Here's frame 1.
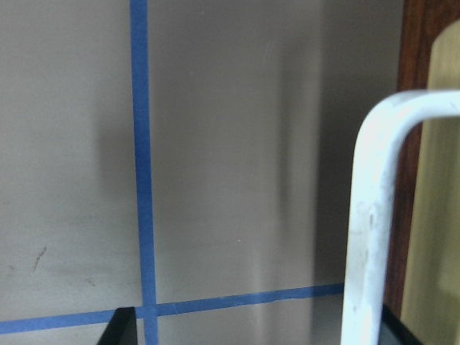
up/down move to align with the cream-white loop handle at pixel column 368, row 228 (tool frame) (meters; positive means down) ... -0.044
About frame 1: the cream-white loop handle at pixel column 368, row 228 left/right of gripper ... right
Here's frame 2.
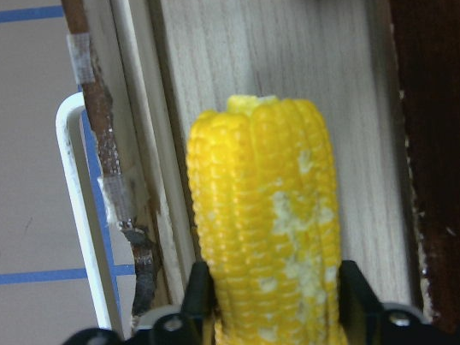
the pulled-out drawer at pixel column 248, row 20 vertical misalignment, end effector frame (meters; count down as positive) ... -0.119
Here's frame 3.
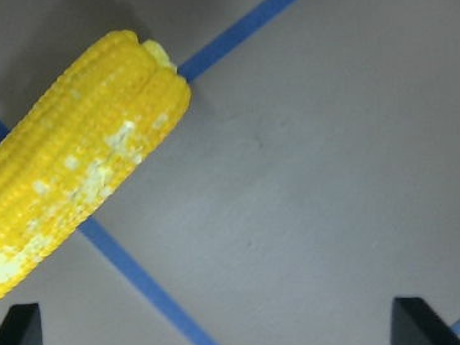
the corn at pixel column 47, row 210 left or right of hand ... left
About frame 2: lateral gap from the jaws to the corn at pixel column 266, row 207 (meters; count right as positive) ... -0.004
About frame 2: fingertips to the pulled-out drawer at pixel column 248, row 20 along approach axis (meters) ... 0.086
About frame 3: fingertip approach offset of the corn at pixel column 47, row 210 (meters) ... 0.075
